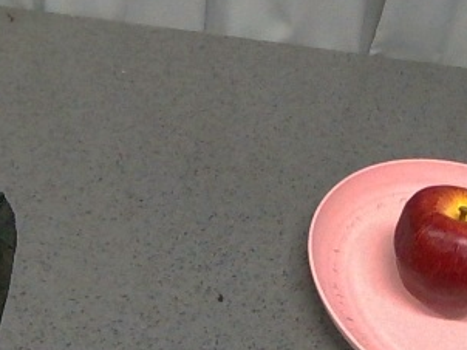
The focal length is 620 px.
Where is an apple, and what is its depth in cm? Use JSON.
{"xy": [453, 231], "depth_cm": 39.0}
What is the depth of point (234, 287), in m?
0.44
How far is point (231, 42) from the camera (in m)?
0.75
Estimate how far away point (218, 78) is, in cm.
68.0
